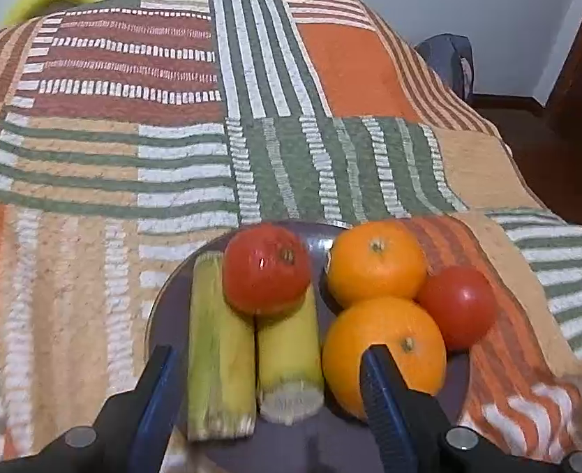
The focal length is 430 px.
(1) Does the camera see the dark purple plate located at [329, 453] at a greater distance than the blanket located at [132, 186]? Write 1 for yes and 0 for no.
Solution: 0
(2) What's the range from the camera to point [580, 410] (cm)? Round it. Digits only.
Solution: 24
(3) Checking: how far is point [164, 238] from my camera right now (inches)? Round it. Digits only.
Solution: 12
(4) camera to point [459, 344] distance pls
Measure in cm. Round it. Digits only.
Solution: 23
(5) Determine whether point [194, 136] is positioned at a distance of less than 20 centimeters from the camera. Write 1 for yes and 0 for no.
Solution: 0
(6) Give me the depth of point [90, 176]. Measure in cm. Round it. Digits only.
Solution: 30
